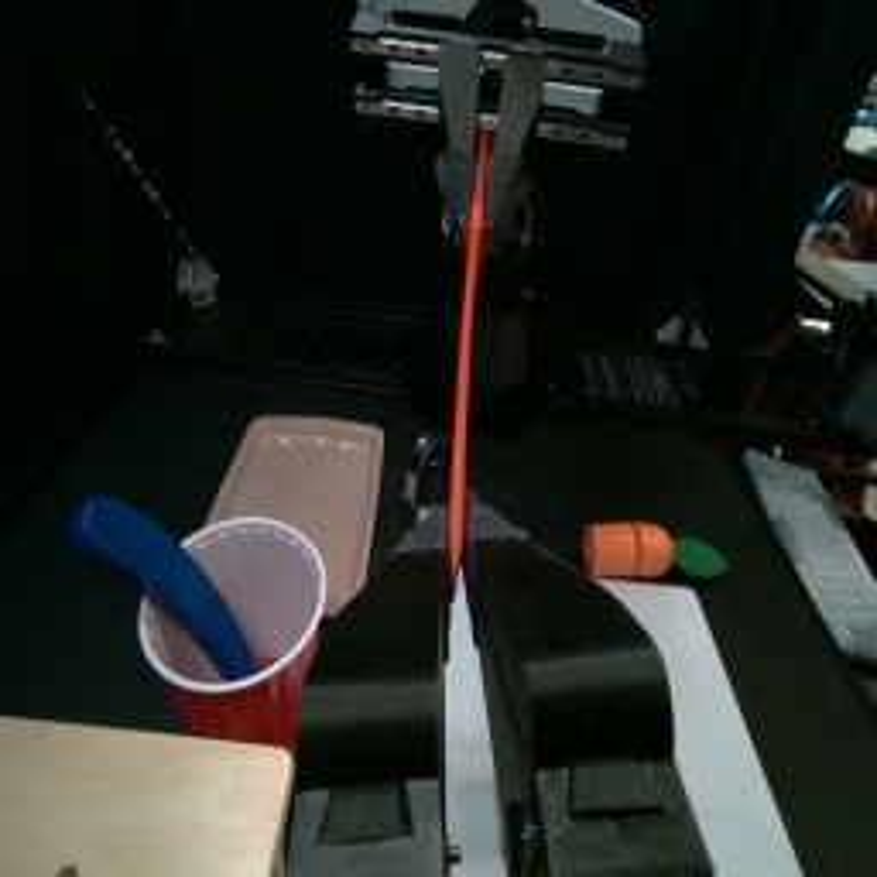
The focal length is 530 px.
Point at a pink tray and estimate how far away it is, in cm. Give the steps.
Position in the image: (316, 477)
Edges: (219, 501), (371, 522)
Size in the image = √((371 - 219)² + (522 - 501)²) = 153 px
Actual size ≈ 15.4 cm
Distance from the camera = focal length · actual size / size in the image = 530 · 15.4 / 153 = 53.3 cm
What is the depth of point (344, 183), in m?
0.826
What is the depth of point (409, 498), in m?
0.531
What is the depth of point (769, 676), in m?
0.445
